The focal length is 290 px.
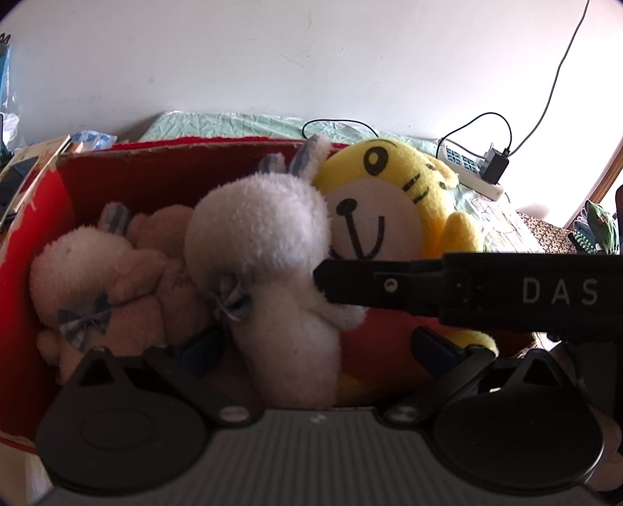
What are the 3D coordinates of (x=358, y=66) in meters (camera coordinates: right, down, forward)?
(0.076, -0.407, 0.516)

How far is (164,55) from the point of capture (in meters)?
0.41

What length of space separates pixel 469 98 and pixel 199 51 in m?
0.64

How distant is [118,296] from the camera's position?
0.364 feet

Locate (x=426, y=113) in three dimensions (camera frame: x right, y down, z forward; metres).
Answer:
(0.256, -0.355, 0.618)

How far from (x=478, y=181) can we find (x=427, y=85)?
0.853 feet

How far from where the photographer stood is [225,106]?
0.53 metres

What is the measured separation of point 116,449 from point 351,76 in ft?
2.17

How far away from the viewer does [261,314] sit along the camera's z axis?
0.376 feet

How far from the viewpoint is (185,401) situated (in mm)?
65

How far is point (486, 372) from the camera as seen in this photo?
0.08 meters

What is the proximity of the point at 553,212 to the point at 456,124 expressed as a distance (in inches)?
29.49

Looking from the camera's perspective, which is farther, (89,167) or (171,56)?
(171,56)

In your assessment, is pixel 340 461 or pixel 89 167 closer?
pixel 340 461

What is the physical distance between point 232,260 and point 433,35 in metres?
0.67

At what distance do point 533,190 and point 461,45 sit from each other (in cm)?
64.1

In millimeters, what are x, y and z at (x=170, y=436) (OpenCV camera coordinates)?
(-32, 38, 46)

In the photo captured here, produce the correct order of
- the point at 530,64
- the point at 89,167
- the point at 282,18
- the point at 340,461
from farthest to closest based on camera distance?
the point at 530,64, the point at 282,18, the point at 89,167, the point at 340,461

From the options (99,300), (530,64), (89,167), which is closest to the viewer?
(99,300)

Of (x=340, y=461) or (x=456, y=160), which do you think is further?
(x=456, y=160)

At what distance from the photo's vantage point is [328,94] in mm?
557

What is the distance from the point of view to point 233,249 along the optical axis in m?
0.11

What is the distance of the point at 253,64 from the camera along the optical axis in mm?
477
